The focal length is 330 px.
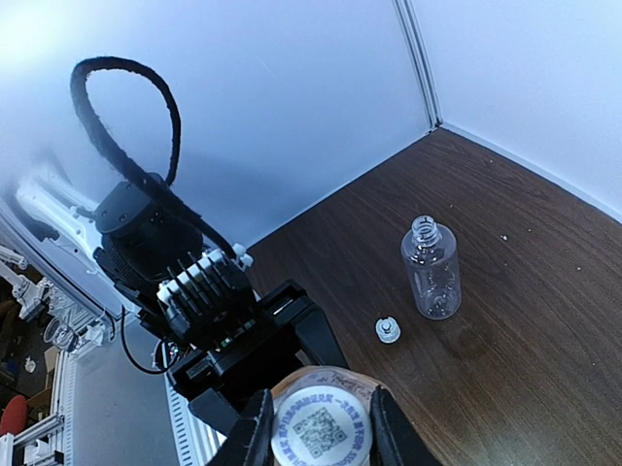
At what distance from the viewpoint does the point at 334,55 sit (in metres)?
0.644

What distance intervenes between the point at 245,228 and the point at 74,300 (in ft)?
1.548

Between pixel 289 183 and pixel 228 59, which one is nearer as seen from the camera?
pixel 228 59

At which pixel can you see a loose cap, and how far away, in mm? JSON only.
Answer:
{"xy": [388, 330], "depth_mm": 447}

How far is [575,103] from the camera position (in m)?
0.400

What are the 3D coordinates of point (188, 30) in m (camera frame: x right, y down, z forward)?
(-0.236, -0.369, 0.499)

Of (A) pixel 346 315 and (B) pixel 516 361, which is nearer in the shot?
(B) pixel 516 361

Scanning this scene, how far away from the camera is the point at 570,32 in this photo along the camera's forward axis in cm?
33.1

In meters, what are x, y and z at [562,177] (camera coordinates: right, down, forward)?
(0.479, -0.105, 0.513)

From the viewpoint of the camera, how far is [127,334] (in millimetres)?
682

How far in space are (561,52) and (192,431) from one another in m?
0.863

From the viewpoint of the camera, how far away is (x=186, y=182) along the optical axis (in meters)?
0.643

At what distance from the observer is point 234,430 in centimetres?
6.8

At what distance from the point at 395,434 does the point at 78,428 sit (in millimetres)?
834

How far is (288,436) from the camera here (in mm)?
79

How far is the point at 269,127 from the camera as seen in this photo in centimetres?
66.7

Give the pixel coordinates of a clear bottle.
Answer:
[431, 269]

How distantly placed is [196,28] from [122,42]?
0.460ft

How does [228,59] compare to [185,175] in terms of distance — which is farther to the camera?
[185,175]
